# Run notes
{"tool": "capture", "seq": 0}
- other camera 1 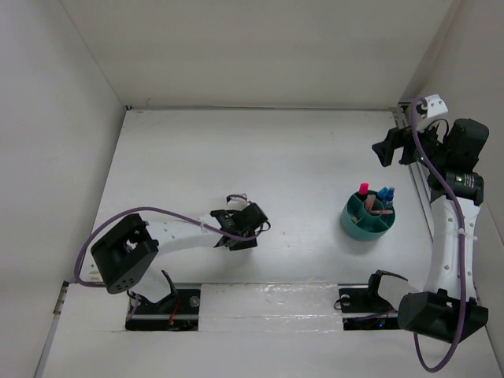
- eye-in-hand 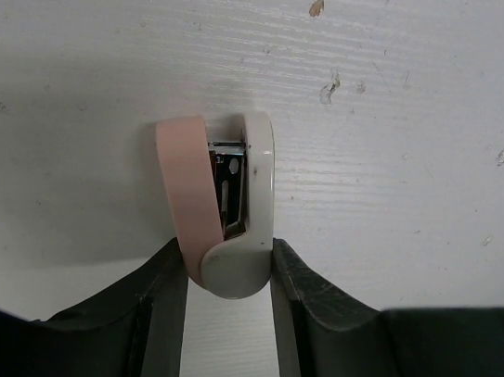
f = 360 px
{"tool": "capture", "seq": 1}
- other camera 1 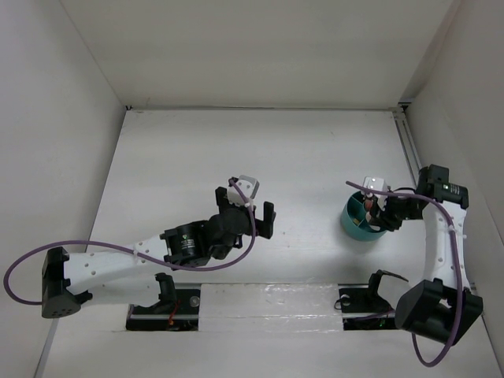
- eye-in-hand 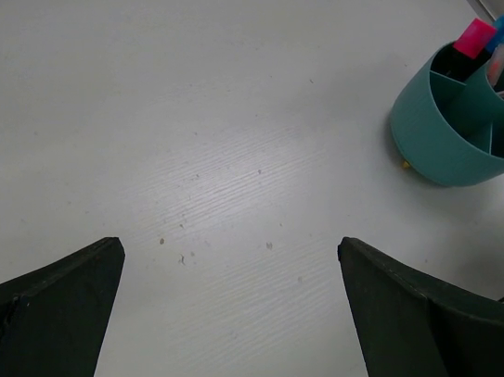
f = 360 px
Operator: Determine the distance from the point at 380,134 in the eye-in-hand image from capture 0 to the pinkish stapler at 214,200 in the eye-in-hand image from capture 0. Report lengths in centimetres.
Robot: Roughly 7 cm.
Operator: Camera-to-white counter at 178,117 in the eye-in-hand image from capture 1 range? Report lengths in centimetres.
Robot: Roughly 41 cm.
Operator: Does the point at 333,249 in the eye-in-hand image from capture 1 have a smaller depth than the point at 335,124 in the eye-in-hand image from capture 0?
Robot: No.
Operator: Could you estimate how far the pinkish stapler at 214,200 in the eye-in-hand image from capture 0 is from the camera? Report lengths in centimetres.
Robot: Roughly 12 cm.
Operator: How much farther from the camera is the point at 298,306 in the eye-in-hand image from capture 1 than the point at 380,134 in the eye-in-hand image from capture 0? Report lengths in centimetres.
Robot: 21 cm.
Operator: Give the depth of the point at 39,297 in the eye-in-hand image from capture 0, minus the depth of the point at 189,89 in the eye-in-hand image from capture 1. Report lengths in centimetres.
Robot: -28 cm.
